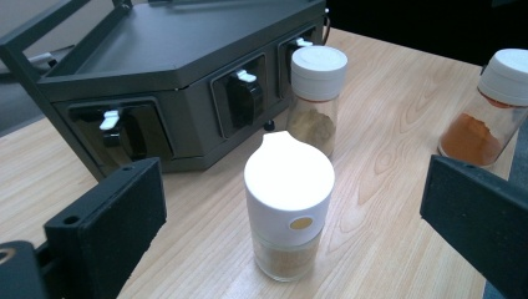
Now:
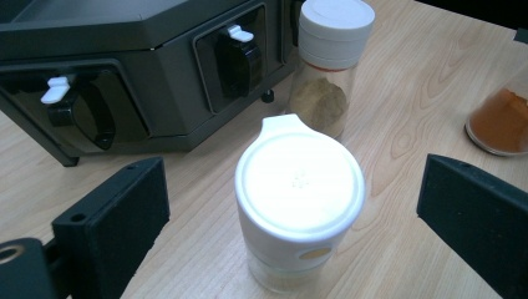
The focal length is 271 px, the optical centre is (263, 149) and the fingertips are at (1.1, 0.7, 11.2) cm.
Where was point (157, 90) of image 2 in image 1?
[182, 119]
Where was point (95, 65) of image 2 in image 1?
[138, 101]
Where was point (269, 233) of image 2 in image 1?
[266, 205]
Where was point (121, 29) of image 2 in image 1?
[159, 74]
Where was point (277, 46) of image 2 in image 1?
[275, 85]
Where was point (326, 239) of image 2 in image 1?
[310, 208]
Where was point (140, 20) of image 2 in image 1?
[174, 69]
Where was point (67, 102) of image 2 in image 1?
[118, 129]
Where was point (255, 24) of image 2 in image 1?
[258, 68]
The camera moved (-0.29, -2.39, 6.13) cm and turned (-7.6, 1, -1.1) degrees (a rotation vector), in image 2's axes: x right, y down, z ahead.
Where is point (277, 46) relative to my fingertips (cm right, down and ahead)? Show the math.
Match in image 1: (275, 85)
Lens distortion: small
Corrected for the turn = (275, 85) rotated by (7.6, -1, 1.1) degrees = (272, 46)
Disparity in x = 272 - 277 = -5 px, too small to triangulate
Estimated depth ≈ 30.0 cm
Right of the camera = (x - centre x) · depth / focal length = (277 - 263) · 30.0 / 271 = 1.5 cm
Down from the camera = (y - centre y) · depth / focal length = (46 - 149) · 30.0 / 271 = -11.4 cm
Offset = (right, down, depth) - fingertips = (1.5, -11.4, 30.0) - (1.1, 0.7, 11.2) = (0.4, -12.1, 18.8) cm
Is that point where the fingertips would close? no
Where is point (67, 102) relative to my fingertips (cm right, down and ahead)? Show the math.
Match in image 1: (118, 129)
Lens distortion: small
Corrected for the turn = (118, 129) rotated by (7.6, -1, 1.1) degrees = (110, 89)
Disparity in x = 110 - 67 = 43 px
Pixels from centre = 110 - 263 = -153 px
Depth = (focal length · move right - pixels from centre · move ahead) / disparity = (271 · (-0.29) - (-153) · 6.13) / 43 = (-78.59 - (-937.89)) / 43 = 859.3 / 43 = 20.0 cm
Right of the camera = (x - centre x) · depth / focal length = (67 - 263) · 20.0 / 271 = -14.5 cm
Down from the camera = (y - centre y) · depth / focal length = (102 - 149) · 20.0 / 271 = -3.5 cm
Offset = (right, down, depth) - fingertips = (-14.5, -3.5, 20.0) - (1.1, 0.7, 11.2) = (-15.6, -4.2, 8.8) cm
Is that point where the fingertips would close? no
